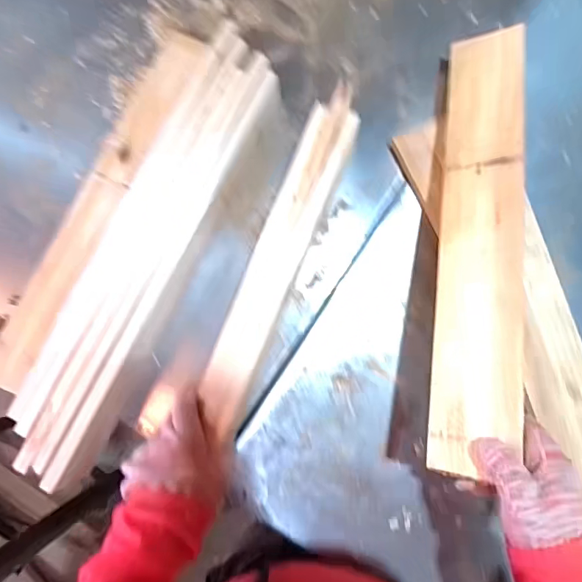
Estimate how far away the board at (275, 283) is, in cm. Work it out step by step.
Edges: (348, 85), (209, 425)
True span ≈ 38.3 cm
Span in pixels = √((348 - 209)² + (425 - 85)²) = 367 px
Focal length ≈ 440 px
Distance from the camera = focal length · true span / span in pixels = 440 · 38.3 / 367 = 45.9 cm
